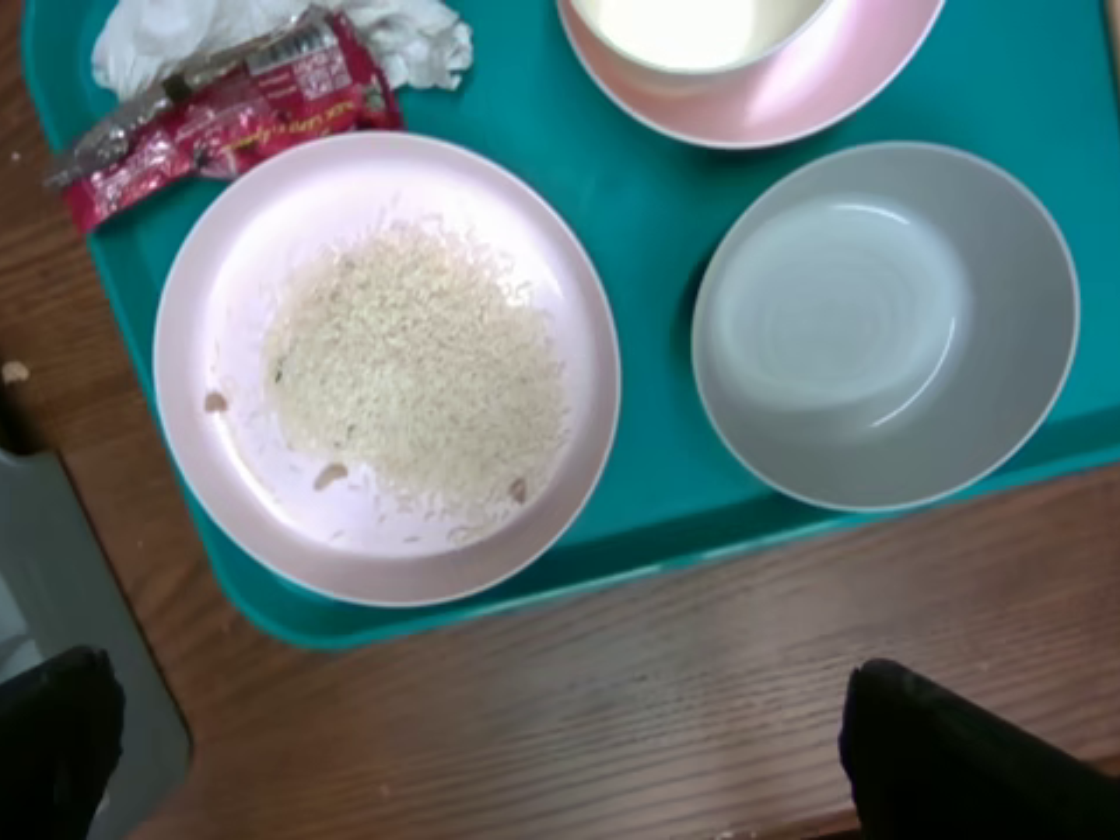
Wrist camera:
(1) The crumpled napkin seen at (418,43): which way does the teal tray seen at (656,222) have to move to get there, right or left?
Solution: left
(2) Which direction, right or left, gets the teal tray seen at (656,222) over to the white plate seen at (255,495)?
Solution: left
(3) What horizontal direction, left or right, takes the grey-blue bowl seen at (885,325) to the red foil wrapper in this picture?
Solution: left
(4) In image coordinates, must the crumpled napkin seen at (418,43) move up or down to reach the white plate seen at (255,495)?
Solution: down
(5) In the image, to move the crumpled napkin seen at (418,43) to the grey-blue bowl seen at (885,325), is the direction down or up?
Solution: down
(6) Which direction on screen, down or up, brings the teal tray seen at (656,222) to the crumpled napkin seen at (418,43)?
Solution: up
